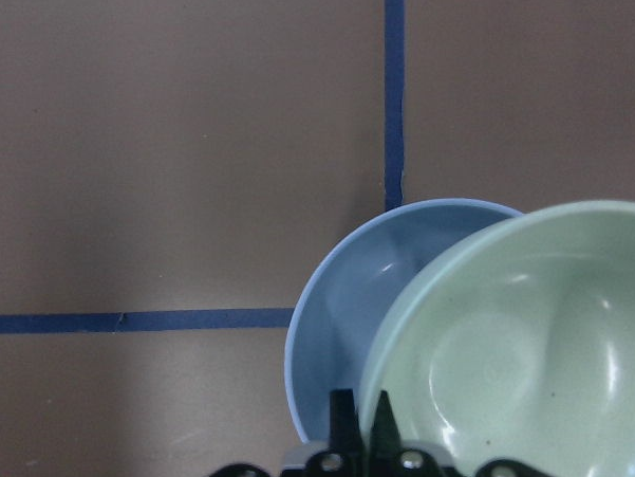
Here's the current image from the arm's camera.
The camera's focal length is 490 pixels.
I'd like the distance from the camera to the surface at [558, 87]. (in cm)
25 cm.
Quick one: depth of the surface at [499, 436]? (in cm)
18 cm.
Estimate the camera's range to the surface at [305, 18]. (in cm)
25 cm.
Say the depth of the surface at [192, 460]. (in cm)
26 cm.
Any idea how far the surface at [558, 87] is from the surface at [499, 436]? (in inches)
7 in.
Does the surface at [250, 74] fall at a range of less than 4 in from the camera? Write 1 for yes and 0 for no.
0
